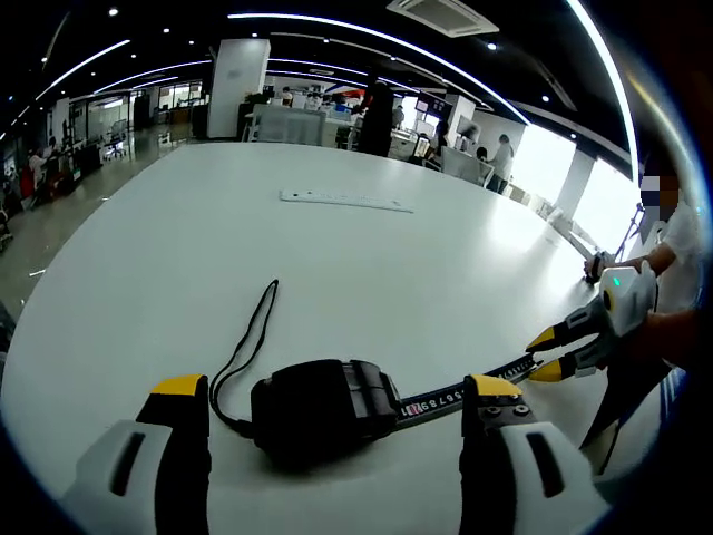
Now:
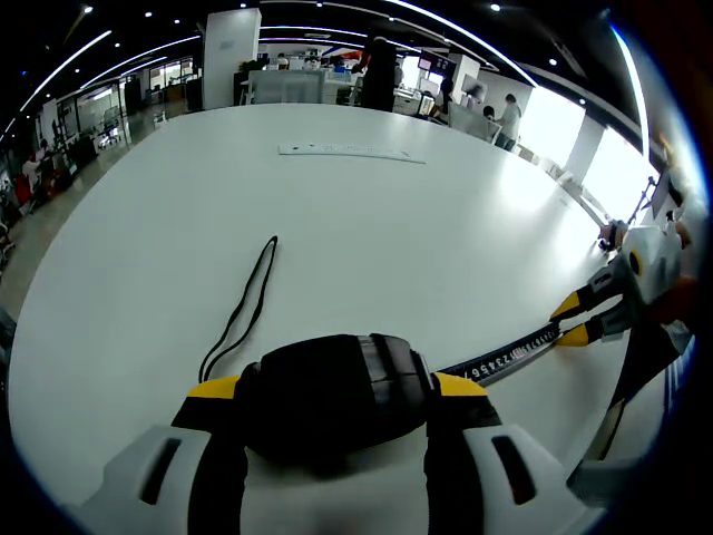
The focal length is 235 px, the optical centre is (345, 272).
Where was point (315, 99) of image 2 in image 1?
[315, 139]
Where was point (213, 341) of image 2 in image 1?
[222, 364]
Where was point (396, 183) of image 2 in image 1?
[386, 231]
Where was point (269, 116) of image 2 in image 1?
[272, 157]
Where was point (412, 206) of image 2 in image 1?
[400, 254]
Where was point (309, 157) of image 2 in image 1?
[307, 204]
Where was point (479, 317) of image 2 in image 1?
[456, 352]
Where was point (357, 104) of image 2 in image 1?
[355, 144]
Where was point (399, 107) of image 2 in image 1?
[395, 149]
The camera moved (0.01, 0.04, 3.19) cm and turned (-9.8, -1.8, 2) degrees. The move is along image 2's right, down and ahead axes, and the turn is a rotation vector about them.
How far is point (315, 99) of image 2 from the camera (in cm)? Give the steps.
Same point in image 1: (315, 139)
Lens distortion: too large to triangulate
Estimated depth ≈ 120.1 cm
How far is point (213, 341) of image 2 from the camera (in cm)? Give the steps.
Same point in image 1: (222, 364)
Lens distortion: too large to triangulate
Estimated depth ≈ 14.3 cm
